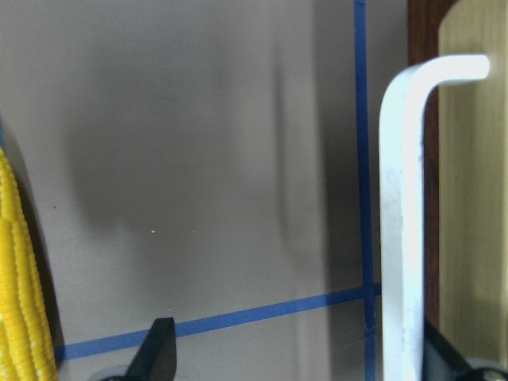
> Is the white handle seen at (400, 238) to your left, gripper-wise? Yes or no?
no
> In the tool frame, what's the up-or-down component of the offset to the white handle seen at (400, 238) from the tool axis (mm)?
up by 46
